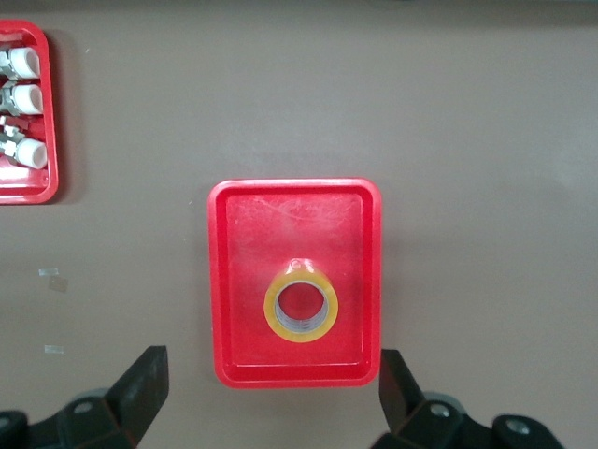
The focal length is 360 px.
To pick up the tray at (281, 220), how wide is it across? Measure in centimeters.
Maybe 26.4 centimeters.

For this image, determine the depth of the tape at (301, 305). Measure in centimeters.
Estimated at 59.1 centimeters.

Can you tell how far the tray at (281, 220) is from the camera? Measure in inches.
Roughly 22.7 inches.

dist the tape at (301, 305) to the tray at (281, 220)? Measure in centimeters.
approx 14.3 centimeters

